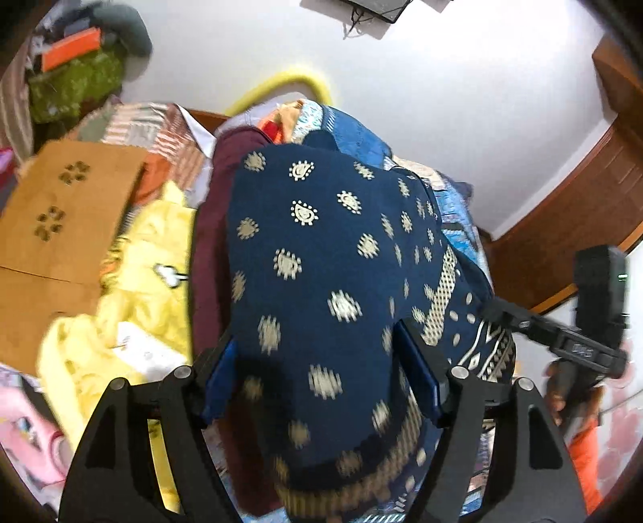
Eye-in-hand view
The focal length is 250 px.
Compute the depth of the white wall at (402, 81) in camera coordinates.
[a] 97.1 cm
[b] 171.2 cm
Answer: [a] 97.1 cm
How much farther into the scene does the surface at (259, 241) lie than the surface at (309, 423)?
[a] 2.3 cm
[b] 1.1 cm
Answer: [a] 2.3 cm
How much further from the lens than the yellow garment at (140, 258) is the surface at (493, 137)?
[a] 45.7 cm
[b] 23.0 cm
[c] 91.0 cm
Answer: [c] 91.0 cm
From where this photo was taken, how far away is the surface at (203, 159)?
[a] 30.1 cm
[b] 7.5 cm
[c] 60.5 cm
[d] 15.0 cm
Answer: [c] 60.5 cm
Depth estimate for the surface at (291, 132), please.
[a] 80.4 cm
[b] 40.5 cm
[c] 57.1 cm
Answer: [b] 40.5 cm
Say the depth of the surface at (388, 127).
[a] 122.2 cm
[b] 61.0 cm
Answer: [a] 122.2 cm
